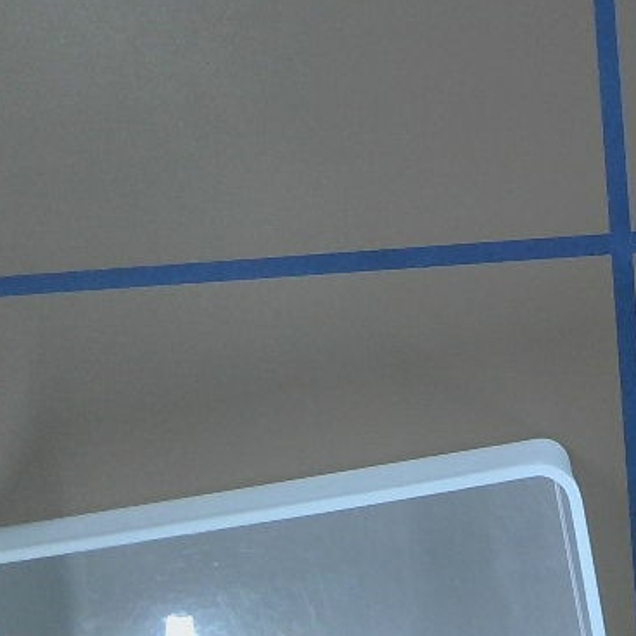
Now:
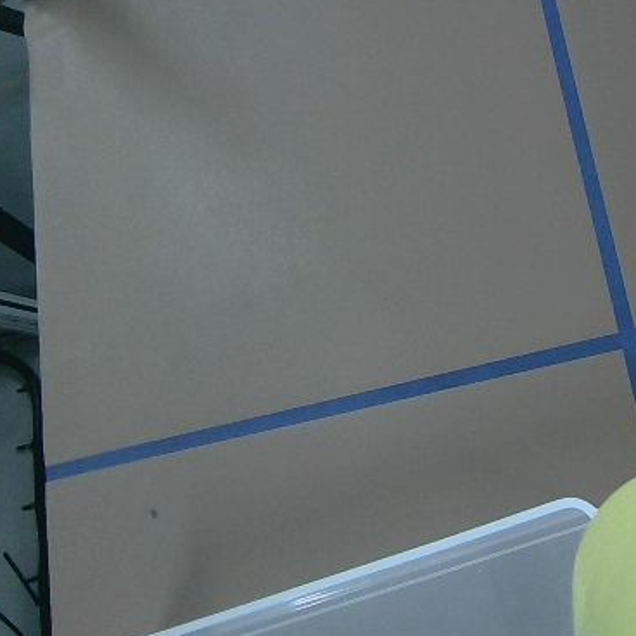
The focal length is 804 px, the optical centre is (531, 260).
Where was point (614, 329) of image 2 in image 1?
[605, 228]
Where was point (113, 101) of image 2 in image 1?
out of view
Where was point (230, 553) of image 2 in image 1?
[86, 431]
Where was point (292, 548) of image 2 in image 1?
[167, 435]
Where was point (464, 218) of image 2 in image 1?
[432, 52]
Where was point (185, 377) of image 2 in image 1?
[37, 202]
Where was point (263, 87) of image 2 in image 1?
out of view
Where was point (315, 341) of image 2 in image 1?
[217, 181]
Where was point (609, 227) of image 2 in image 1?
[619, 97]
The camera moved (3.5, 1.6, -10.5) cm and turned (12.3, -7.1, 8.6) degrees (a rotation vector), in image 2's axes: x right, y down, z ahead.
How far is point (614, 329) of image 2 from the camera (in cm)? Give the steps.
Same point in image 1: (605, 228)
Lens distortion: small
With the camera's turn undone = (605, 228) rotated by (-12.3, 7.1, -8.6) degrees = (716, 384)
Shift in x = 716 - 614 = 102 px
Pixels from centre = 716 - 531 = 185 px
Depth = (focal length * move right - pixels from centre * move ahead) / shift = (804 * 3.5 - 185 * (-10.5)) / 102 = (2814 - (-1942.5)) / 102 = 4756.5 / 102 = 46.6 cm
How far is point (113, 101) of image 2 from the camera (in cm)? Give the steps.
Same point in image 1: out of view, so can't triangulate
Depth ≈ 58.7 cm
